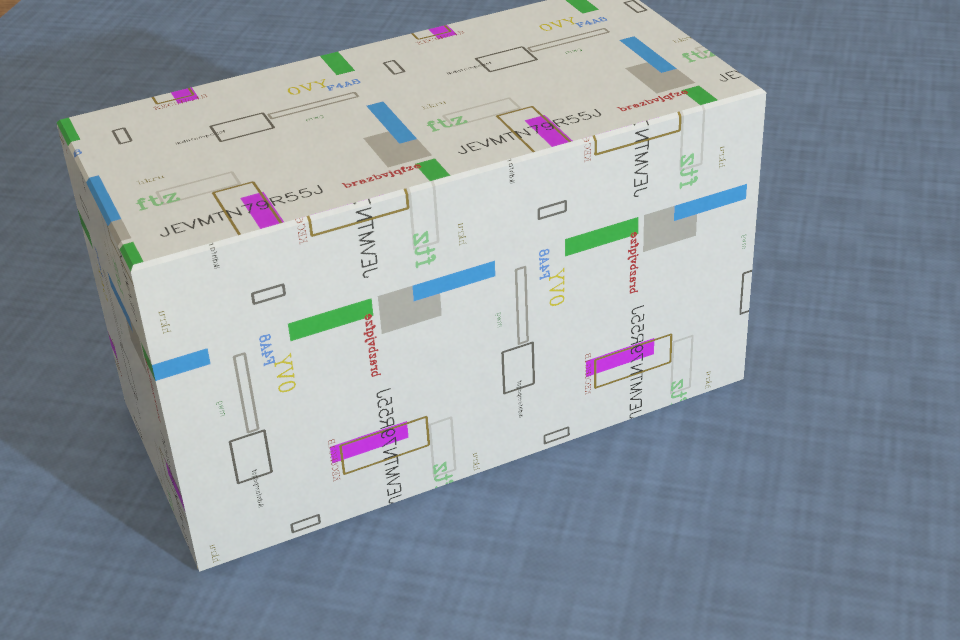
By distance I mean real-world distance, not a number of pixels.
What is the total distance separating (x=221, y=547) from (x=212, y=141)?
84mm

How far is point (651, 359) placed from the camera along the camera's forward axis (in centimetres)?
33.0

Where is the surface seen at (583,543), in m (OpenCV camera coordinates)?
(0.022, 0.047, 0.308)

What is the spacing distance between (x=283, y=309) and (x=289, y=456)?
0.119 feet

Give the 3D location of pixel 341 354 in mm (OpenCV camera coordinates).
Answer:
(-27, 7, 291)

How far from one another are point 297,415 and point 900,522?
0.13m

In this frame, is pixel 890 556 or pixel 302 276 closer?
pixel 302 276

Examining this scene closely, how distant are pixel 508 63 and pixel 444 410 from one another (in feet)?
0.25

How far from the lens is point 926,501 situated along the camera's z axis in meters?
0.31

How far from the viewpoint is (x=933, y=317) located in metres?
0.36

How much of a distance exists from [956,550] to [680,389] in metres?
0.07

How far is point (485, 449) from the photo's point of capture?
0.32 m

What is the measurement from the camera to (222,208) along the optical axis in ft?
0.90

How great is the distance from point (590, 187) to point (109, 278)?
99mm

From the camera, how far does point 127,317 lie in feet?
0.95

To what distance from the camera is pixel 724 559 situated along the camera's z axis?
30.3 centimetres

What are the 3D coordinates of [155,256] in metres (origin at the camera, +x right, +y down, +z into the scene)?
(-0.058, -0.011, 0.262)

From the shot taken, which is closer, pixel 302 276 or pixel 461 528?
pixel 302 276

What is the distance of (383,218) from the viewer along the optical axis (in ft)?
0.91

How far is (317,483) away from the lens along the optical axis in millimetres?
307
